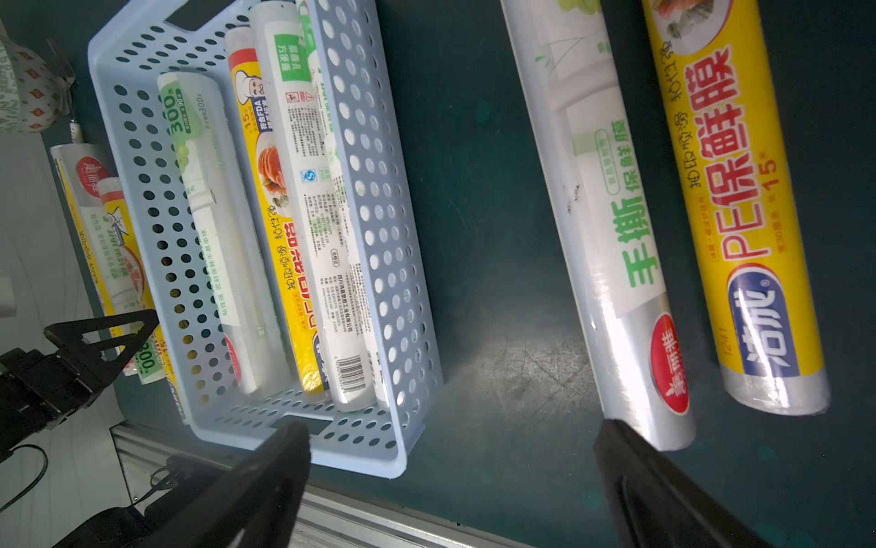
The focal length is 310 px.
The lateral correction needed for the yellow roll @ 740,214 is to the right.
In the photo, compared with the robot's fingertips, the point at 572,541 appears lower.
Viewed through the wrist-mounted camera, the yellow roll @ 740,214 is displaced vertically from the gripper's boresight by 1.7 inches up.
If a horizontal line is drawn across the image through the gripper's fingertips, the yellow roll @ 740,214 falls above it.
